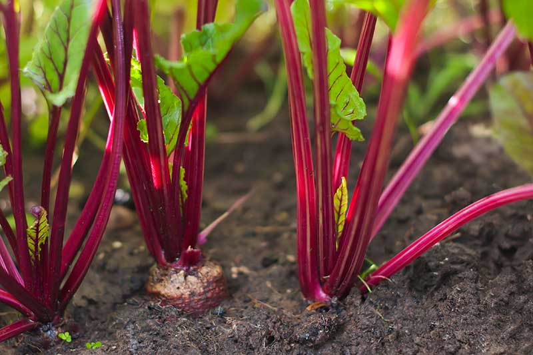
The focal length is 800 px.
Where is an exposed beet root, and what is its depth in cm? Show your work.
Location: (189, 286)
Edge pixels: (146, 283), (227, 290)
Size in pixels = √((227 - 146)² + (290 - 283)²) = 81 px
Actual size ≈ 6.0 cm
Depth = focal length × actual size / size in pixels = 800 × 6.0 / 81 = 59.3 cm
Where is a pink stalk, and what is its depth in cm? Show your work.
Location: (131, 142)
Edge pixels: (107, 18), (159, 264)
Size in pixels = √((159 - 107)² + (264 - 18)²) = 251 px
Actual size ≈ 17.6 cm
Depth = focal length × actual size / size in pixels = 800 × 17.6 / 251 = 56.1 cm
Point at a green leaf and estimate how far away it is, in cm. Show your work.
Location: (164, 106)
Edge pixels: (133, 58), (175, 146)
Size in pixels = √((175 - 133)² + (146 - 58)²) = 98 px
Actual size ≈ 6.8 cm
Depth = focal length × actual size / size in pixels = 800 × 6.8 / 98 = 55.5 cm
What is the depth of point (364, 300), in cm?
57.8
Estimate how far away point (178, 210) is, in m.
0.584
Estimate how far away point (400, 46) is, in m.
0.445
